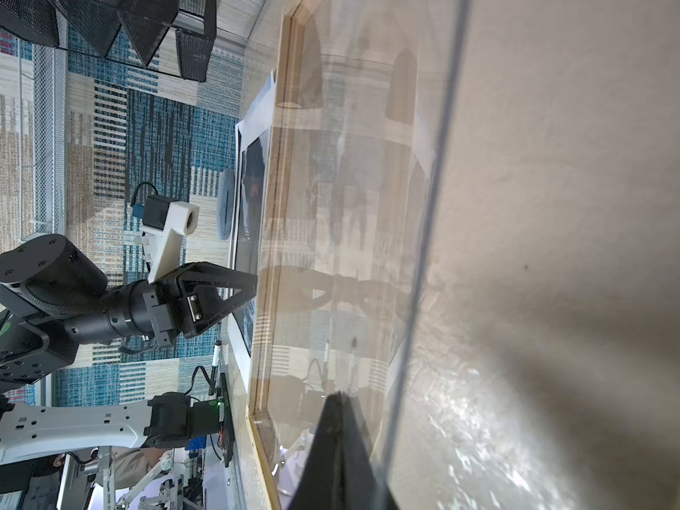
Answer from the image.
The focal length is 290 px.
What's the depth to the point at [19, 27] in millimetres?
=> 454 millimeters.
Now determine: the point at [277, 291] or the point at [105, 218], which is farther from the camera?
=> The point at [105, 218].
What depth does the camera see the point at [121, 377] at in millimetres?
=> 817 millimeters.
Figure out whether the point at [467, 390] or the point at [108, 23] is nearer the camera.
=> The point at [467, 390].
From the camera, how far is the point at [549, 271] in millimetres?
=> 82 millimeters.
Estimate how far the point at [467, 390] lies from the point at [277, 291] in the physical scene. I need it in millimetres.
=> 247 millimeters.
